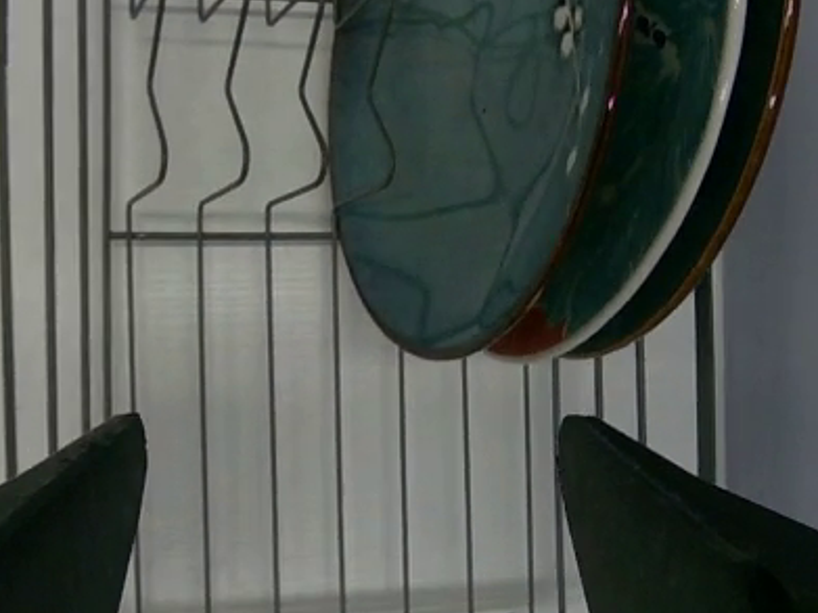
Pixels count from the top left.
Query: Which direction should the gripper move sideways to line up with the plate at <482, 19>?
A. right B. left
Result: A.
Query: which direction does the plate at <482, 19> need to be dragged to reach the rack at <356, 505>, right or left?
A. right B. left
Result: B.
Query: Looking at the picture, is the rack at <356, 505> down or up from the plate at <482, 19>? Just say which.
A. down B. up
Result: A.
